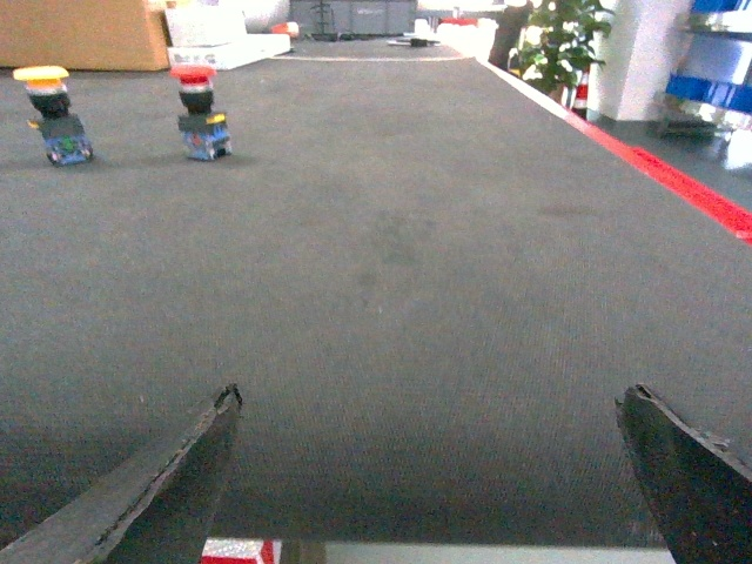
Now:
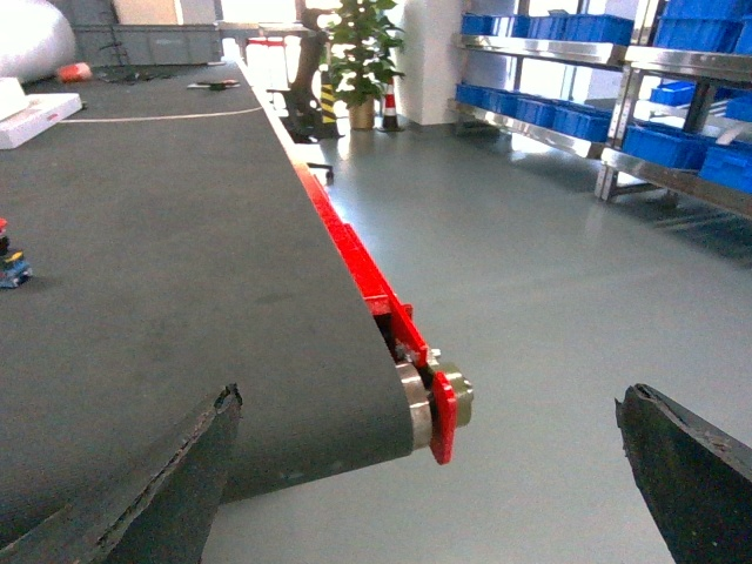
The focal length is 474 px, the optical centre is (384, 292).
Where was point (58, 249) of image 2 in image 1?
[260, 136]
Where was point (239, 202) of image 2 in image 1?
[470, 118]
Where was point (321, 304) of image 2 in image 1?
[655, 230]
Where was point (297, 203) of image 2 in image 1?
[550, 125]
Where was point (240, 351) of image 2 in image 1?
[538, 272]
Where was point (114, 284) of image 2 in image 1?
[326, 171]
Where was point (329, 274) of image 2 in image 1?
[645, 196]
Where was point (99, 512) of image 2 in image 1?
on the gripper
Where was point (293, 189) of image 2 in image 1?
[537, 114]
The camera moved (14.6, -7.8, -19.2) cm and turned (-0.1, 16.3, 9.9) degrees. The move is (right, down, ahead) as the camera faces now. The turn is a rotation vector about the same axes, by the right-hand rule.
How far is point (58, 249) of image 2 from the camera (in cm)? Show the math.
Match in image 1: (260, 136)
Lens distortion: small
Corrected for the turn = (260, 136) rotated by (0.1, -16.3, -9.9) degrees = (70, 153)
Shift in y = 153 - 249 = -96 px
Pixels from centre = 153 - 292 = -139 px
Depth = (focal length · move down - pixels from centre · move ahead) / shift = (474 · (-7.8) - (-139) · (-19.2)) / (-96) = (-3697.2 - 2668.8) / (-96) = -6366 / (-96) = 66.3 cm
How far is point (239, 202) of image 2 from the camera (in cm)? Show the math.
Match in image 1: (470, 118)
Lens distortion: small
Corrected for the turn = (470, 118) rotated by (0.1, -16.3, -9.9) degrees = (303, 117)
Shift in y = 117 - 202 = -85 px
Pixels from centre = 117 - 292 = -175 px
Depth = (focal length · move down - pixels from centre · move ahead) / shift = (474 · (-7.8) - (-175) · (-19.2)) / (-85) = (-3697.2 - 3360) / (-85) = -7057.2 / (-85) = 83.0 cm
